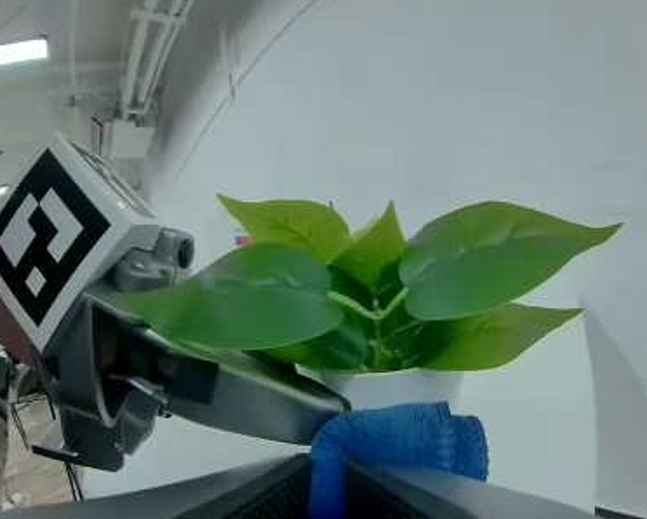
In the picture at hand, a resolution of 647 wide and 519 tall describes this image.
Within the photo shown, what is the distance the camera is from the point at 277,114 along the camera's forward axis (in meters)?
1.378

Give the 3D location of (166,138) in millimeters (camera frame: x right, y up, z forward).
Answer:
(-2019, 1647, 3199)

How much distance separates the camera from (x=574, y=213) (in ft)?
1.654

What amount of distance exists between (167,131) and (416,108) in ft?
11.217

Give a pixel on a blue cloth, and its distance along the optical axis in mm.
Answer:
[336,512], 68 mm

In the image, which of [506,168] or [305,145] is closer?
[506,168]

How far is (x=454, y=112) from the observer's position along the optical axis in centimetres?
71.9

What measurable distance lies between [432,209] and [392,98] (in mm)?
419

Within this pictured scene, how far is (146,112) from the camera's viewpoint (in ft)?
8.216

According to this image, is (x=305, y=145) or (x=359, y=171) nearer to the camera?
(x=359, y=171)

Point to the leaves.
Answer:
[480,269]

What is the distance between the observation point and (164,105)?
312.7 cm

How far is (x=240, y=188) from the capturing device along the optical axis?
69.95 inches

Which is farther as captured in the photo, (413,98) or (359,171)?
(359,171)

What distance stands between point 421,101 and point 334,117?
393 mm

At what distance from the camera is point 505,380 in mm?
534

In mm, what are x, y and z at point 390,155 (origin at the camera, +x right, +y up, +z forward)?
(225, 364, 907)

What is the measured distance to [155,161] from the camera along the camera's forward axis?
3854 millimetres

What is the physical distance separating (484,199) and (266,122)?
1230mm
